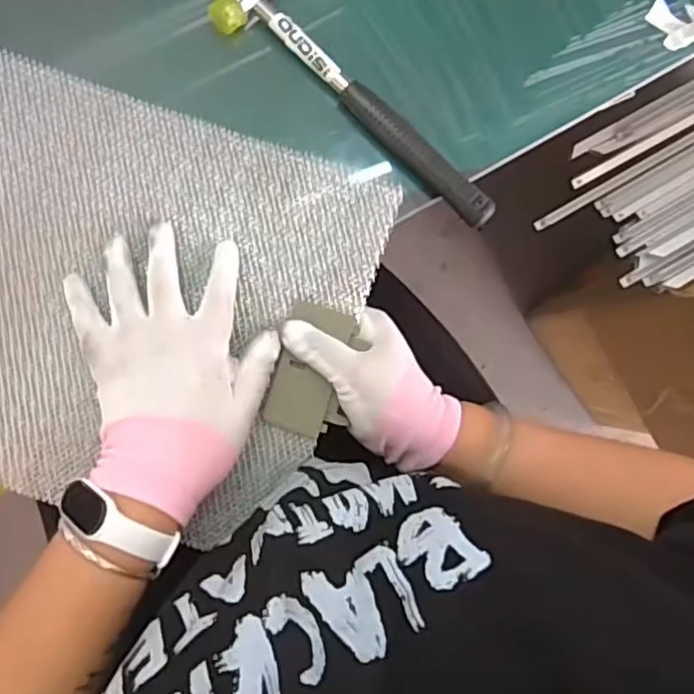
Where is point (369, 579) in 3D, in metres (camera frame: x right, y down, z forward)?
(0.009, 0.107, 0.314)

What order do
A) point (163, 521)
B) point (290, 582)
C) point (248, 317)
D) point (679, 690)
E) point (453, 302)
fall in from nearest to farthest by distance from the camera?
point (679, 690) → point (290, 582) → point (163, 521) → point (248, 317) → point (453, 302)

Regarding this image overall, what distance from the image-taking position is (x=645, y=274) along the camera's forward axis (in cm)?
65.3

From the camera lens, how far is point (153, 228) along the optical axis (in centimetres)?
40.5

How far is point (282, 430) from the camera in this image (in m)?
0.437

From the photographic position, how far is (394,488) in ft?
1.141

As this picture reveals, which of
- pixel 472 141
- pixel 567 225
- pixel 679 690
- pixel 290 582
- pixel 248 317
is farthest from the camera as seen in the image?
pixel 567 225

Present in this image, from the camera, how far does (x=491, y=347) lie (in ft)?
4.154

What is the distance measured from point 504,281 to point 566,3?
2.175 feet

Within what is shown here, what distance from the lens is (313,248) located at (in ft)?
1.435

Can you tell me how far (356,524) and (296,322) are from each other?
146 mm

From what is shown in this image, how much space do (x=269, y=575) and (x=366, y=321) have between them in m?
0.188

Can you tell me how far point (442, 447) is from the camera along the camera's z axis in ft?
1.370

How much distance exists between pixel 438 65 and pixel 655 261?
0.377 m

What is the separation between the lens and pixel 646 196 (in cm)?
67.3

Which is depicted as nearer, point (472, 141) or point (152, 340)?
point (152, 340)

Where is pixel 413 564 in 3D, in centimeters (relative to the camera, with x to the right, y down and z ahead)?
(2.9, 9.7, 30.7)

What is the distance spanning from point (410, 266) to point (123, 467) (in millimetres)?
924

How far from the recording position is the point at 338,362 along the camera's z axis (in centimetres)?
40.5

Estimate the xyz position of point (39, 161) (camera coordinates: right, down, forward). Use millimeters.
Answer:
(-221, -132, 421)

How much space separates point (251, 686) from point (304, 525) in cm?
7.8

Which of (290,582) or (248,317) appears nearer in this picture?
(290,582)

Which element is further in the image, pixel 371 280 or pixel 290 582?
pixel 371 280
